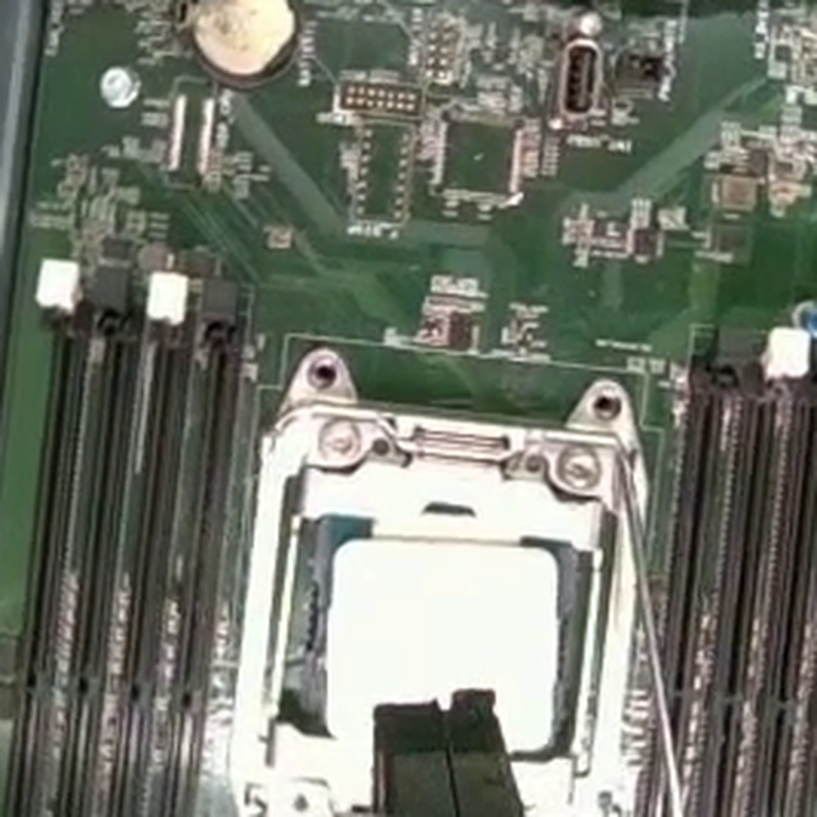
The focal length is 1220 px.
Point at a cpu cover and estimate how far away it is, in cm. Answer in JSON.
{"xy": [454, 454], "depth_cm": 23.3}
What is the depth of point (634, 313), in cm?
23.9
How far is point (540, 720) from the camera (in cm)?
22.8
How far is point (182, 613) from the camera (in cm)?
23.5
